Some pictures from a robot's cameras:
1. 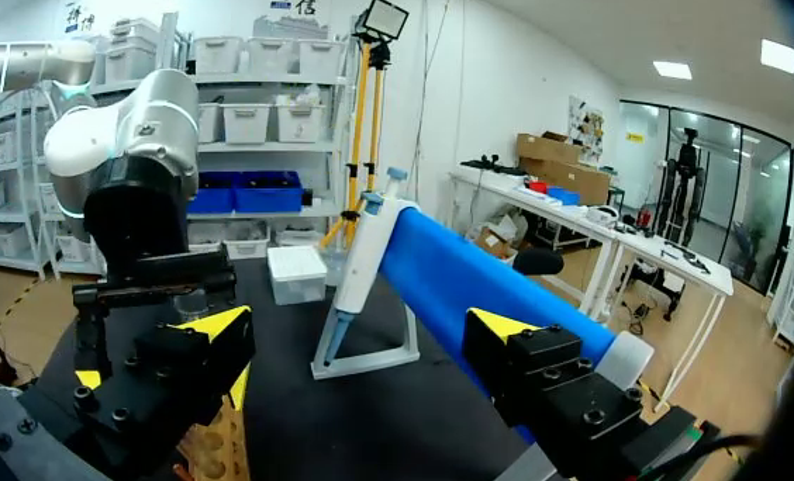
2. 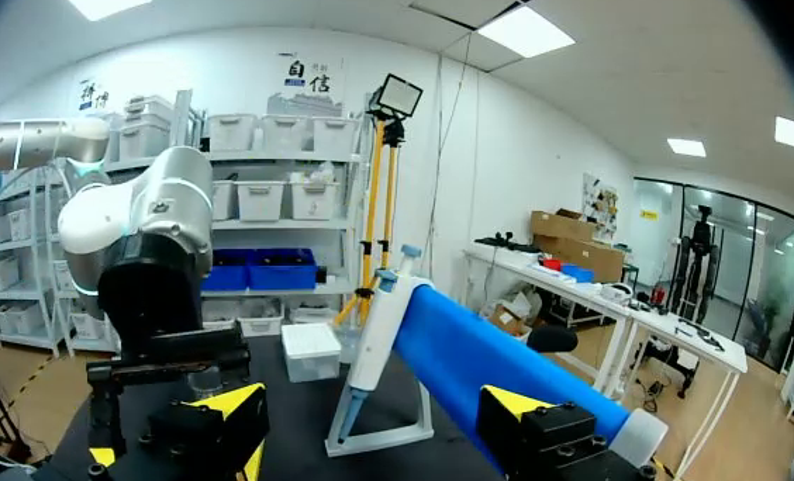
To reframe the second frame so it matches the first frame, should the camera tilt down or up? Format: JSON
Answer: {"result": "down"}
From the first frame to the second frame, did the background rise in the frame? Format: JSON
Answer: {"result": "no"}
